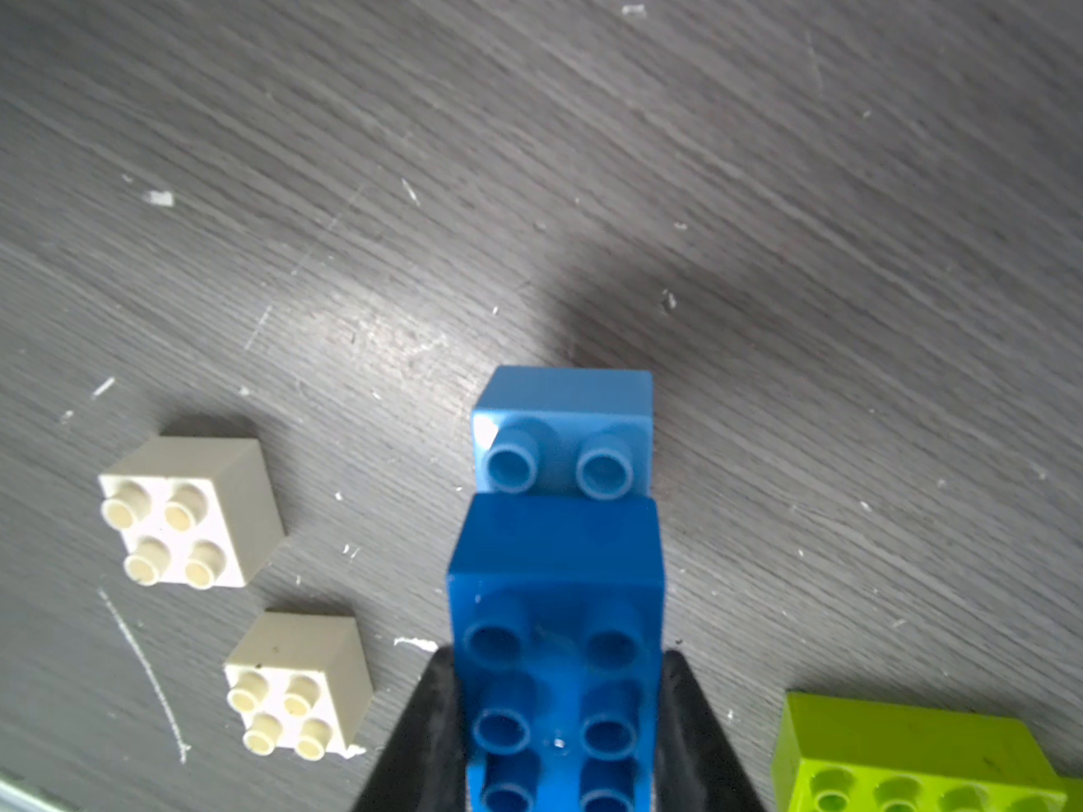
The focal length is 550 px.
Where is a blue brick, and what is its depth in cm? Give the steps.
Pixel: (554, 572)
Edges: (457, 672), (659, 672)
Size in the image = 659 − 457 = 202 px
Real size ≈ 2.9 cm
Depth = focal length × real size ÷ size in the image = 550 × 2.9 ÷ 202 = 7.9 cm
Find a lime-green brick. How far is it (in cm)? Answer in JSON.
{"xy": [889, 777], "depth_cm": 13.9}
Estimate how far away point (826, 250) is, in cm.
11.4
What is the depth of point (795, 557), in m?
0.141
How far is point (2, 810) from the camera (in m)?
0.233
